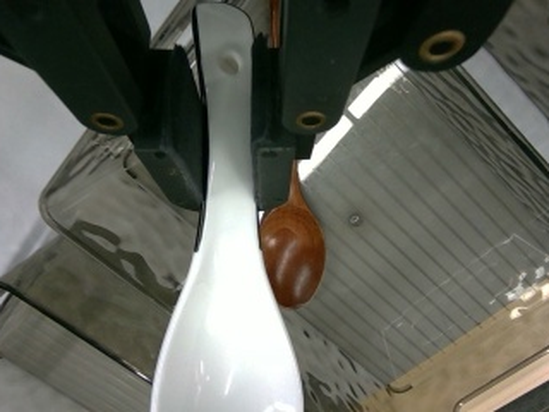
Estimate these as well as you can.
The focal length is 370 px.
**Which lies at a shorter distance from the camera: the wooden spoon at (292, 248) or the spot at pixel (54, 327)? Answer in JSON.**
{"result": "wooden spoon at (292, 248)"}

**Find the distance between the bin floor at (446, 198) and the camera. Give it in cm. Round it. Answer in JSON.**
{"result_cm": 22}

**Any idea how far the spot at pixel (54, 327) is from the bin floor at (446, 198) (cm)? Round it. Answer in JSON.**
{"result_cm": 29}

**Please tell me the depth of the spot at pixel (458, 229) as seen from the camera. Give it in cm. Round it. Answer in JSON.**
{"result_cm": 23}

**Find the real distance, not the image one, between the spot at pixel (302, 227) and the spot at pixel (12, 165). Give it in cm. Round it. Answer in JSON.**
{"result_cm": 19}

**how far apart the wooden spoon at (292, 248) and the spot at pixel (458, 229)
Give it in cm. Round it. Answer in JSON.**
{"result_cm": 10}

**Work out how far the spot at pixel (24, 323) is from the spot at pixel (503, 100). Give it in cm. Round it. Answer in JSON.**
{"result_cm": 35}

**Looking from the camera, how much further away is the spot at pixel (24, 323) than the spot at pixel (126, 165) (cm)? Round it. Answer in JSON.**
{"result_cm": 5}

